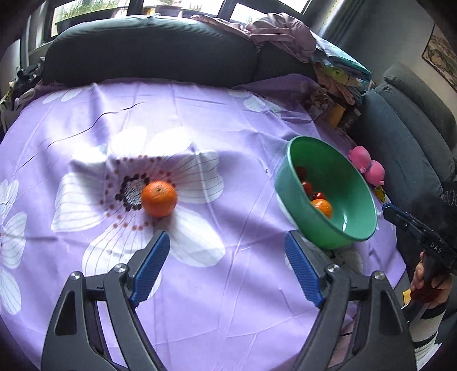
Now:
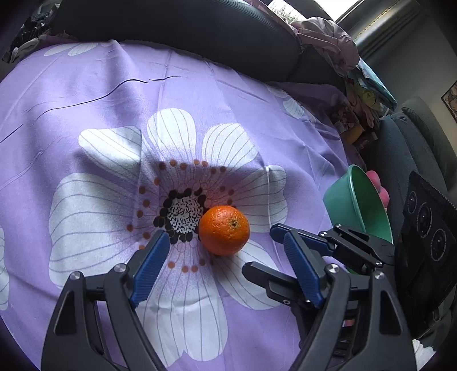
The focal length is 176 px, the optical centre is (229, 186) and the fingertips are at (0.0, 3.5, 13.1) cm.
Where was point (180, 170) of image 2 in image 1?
[129, 163]
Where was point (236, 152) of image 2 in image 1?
[172, 146]
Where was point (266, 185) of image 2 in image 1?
[197, 165]
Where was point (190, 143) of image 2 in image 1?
[138, 146]
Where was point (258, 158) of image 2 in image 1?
[191, 146]
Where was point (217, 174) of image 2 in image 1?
[155, 162]
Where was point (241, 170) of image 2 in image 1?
[174, 156]
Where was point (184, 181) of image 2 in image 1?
[133, 169]
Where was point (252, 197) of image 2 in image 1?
[187, 176]
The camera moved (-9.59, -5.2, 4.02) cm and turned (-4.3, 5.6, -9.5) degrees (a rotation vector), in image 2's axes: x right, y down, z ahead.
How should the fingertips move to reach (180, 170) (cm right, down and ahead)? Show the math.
In image 1: (129, 163)
Lens distortion: too large to triangulate
Depth ≈ 13.7 cm
Right of the camera = (x - centre x) × depth / focal length = (180 - 229) × 13.7 / 176 = -3.8 cm
Down from the camera = (y - centre y) × depth / focal length = (170 - 186) × 13.7 / 176 = -1.2 cm
Offset = (right, down, depth) - fingertips = (-3.8, -1.2, 13.7) - (0.0, 3.5, 13.1) = (-3.8, -4.7, 0.6) cm
Between the fingers? no
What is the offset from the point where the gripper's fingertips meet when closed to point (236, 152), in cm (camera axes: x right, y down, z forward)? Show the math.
In image 1: (172, 146)
Lens distortion: small
Corrected for the turn = (172, 146) rotated by (4.3, -5.6, 9.5) degrees = (160, 119)
Shift in x = 160 - 236 = -76 px
Pixels from centre = 160 - 229 = -69 px
Depth = (focal length × move right - pixels from centre × move ahead) / shift = (176 × (-9.59) - (-69) × 4.02) / (-76) = (-1687.84 - (-277.38)) / (-76) = -1410.46 / (-76) = 18.6 cm
Right of the camera = (x - centre x) × depth / focal length = (236 - 229) × 18.6 / 176 = 0.7 cm
Down from the camera = (y - centre y) × depth / focal length = (152 - 186) × 18.6 / 176 = -3.6 cm
Offset = (right, down, depth) - fingertips = (0.7, -3.6, 18.6) - (0.0, 3.5, 13.1) = (0.7, -7.1, 5.5) cm
Between the fingers? no
